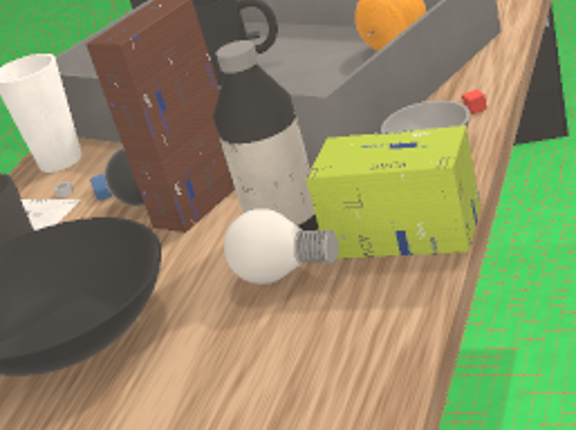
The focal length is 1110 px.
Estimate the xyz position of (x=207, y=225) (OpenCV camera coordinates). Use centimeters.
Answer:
(-7.1, 0.9, 97.0)

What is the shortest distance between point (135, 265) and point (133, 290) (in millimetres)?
22

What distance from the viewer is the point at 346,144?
0.868 metres

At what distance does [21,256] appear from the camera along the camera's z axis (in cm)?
92.3

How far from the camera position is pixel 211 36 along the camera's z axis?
3.922 ft

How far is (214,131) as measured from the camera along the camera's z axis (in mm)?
982

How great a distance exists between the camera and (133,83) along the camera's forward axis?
0.897 metres

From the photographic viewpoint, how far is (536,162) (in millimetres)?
2447

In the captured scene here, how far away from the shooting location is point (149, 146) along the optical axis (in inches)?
36.60

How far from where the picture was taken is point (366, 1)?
1.154m

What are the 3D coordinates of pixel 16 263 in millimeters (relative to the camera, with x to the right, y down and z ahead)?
(-224, 40, 921)

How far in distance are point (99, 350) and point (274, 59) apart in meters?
0.542

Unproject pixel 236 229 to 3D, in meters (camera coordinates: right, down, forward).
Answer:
(-0.039, 0.011, 0.839)

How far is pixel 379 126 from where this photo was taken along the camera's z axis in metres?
1.023
